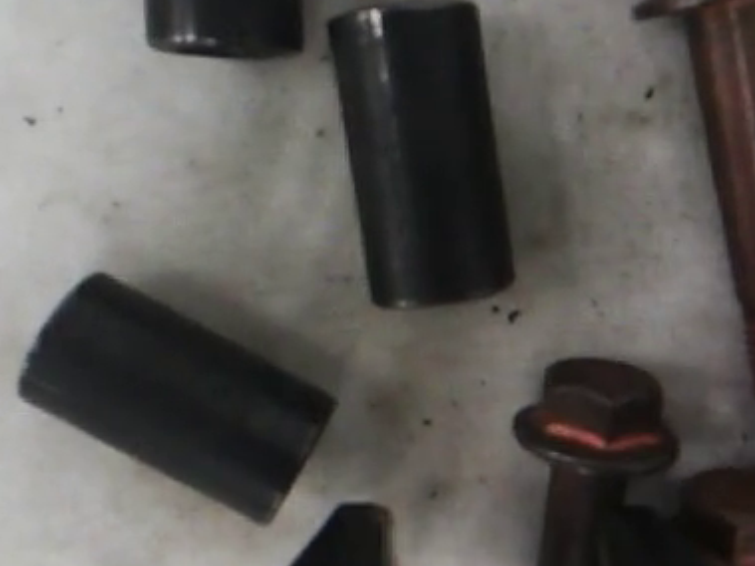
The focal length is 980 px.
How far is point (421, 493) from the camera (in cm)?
12.9
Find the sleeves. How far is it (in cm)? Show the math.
Location: (178, 393)
Edges: (44, 326), (303, 463)
Apparent size = √((303 - 44)² + (463 - 326)²) = 293 px
True size ≈ 3.3 cm
Distance = focal length · true size / apparent size = 980 · 3.3 / 293 = 11.0 cm
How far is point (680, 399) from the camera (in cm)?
12.6
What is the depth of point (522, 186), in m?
0.122
